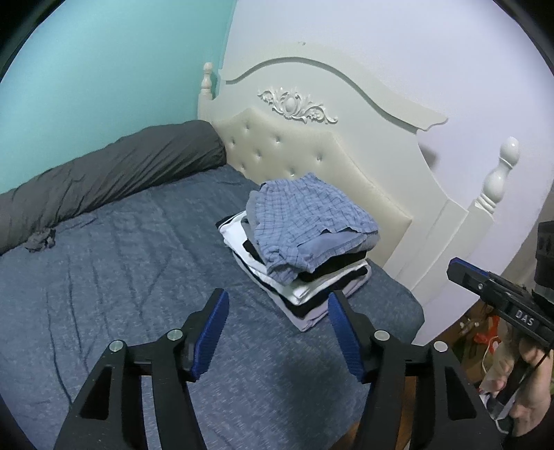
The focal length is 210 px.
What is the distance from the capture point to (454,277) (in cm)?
14.7

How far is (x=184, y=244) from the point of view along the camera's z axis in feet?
2.075

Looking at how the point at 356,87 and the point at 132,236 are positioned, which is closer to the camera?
the point at 356,87

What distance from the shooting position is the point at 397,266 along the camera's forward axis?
1.936ft

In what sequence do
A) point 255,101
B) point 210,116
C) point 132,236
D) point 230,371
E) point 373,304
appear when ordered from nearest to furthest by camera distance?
point 230,371
point 373,304
point 132,236
point 255,101
point 210,116

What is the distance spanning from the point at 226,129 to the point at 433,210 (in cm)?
92.2

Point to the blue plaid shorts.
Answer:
(308,215)

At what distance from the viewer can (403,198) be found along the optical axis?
0.503m

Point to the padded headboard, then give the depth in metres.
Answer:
(350,163), 0.574 metres

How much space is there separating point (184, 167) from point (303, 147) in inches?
21.40

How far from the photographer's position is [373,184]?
554mm

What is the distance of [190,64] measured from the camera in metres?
0.820

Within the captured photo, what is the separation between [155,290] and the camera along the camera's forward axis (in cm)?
49.1

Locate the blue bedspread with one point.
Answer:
(121, 277)

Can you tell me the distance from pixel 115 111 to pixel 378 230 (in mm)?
1295

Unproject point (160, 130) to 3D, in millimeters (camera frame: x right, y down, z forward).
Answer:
(-551, -498, 816)

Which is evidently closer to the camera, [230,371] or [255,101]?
[230,371]

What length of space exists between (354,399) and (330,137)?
0.695m

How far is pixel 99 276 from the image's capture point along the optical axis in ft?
1.526

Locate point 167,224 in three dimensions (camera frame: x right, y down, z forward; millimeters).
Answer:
(-387, -39, 685)
